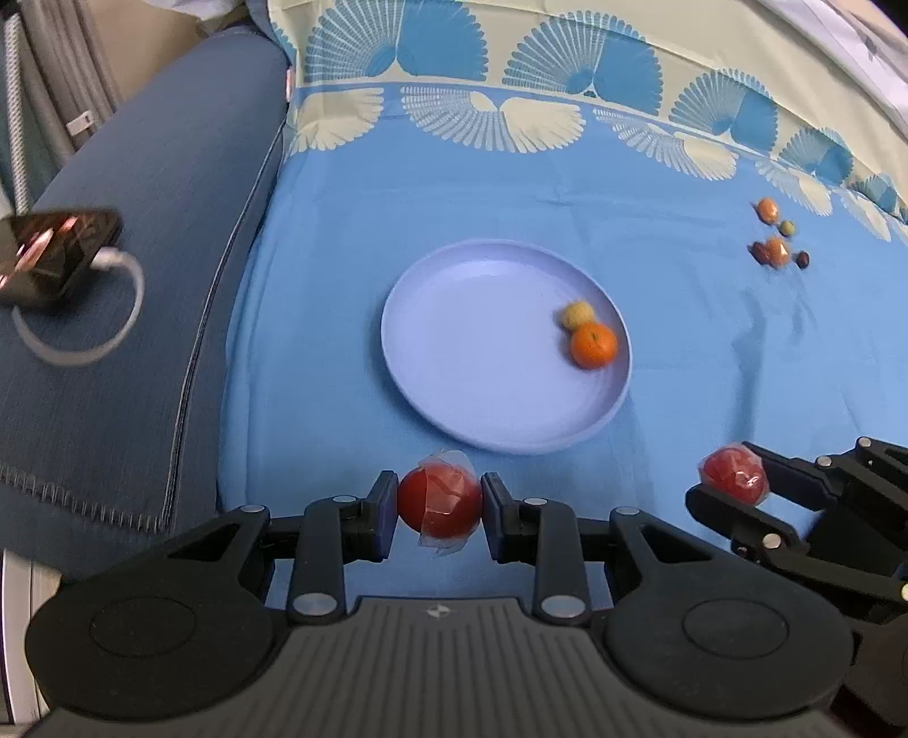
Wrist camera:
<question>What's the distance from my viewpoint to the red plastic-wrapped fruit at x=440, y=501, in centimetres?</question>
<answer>about 13 cm</answer>
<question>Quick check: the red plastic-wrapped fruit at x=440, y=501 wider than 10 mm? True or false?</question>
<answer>true</answer>
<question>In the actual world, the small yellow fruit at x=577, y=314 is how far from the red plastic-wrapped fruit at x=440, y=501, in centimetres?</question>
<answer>about 25 cm</answer>
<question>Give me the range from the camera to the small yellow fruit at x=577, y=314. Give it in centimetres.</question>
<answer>about 34 cm</answer>
